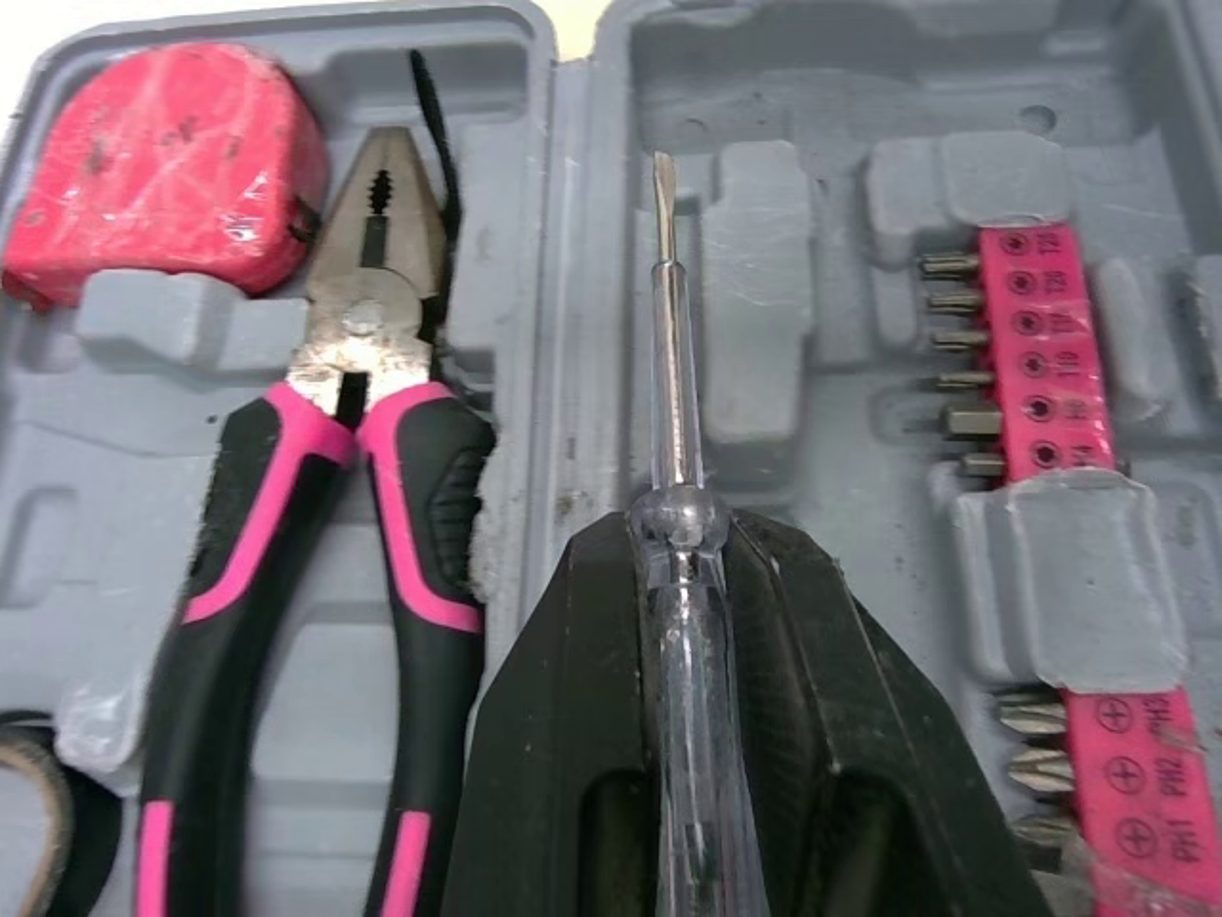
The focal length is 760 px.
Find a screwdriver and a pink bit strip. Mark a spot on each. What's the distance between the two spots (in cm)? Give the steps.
Screwdriver: pixel (711, 874), depth ≈ 7.5 cm
Pink bit strip: pixel (379, 428), depth ≈ 13.0 cm
Gap in the image plane ≈ 6.9 cm
Depth gap = 13.0 − 7.5 = 5.5 cm
Distance = √(gap in the image plane² + depth gap²) = √(6.9² + 5.5²) = 8.8 cm
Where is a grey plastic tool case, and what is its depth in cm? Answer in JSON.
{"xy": [846, 134], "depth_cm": 15.5}
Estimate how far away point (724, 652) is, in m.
0.09
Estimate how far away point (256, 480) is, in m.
0.13
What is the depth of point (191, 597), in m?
0.13
